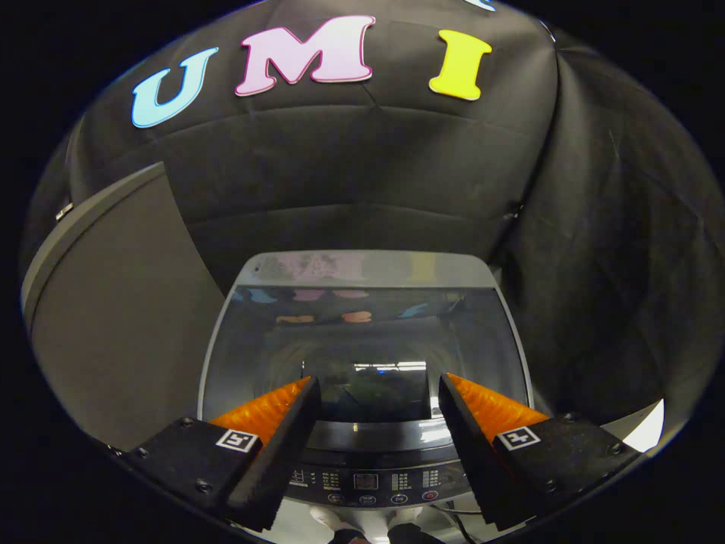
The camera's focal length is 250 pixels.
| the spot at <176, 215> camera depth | 22.1 centimetres |
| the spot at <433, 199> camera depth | 71.1 centimetres |
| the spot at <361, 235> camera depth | 79.7 centimetres |
